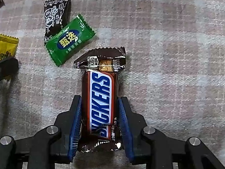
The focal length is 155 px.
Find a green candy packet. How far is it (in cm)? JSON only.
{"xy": [70, 40], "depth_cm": 13.4}
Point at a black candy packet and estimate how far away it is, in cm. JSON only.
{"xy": [57, 16], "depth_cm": 14.0}
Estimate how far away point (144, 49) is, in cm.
12.9
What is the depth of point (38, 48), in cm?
14.8
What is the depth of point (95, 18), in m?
0.142
